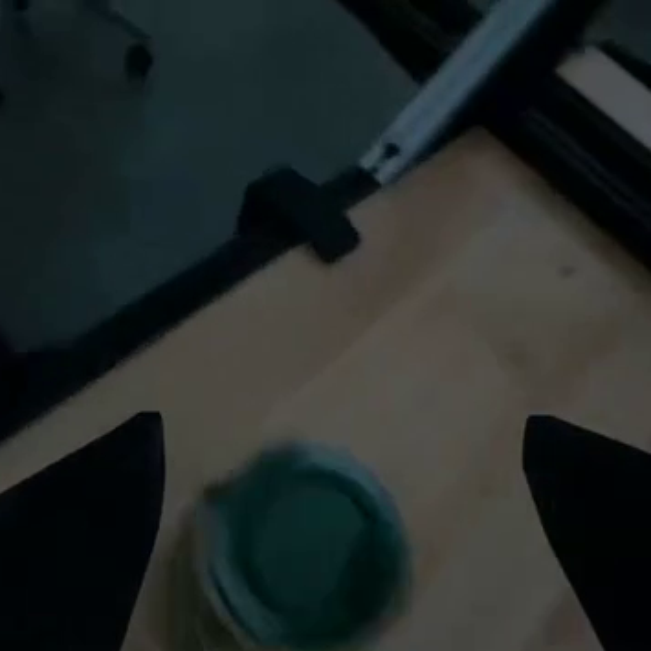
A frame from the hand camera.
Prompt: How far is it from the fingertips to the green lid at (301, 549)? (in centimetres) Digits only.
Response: 3.2

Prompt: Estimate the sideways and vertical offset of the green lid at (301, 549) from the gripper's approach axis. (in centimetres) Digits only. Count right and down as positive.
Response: -0.9, 3.1

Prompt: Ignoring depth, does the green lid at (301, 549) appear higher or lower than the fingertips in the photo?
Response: lower

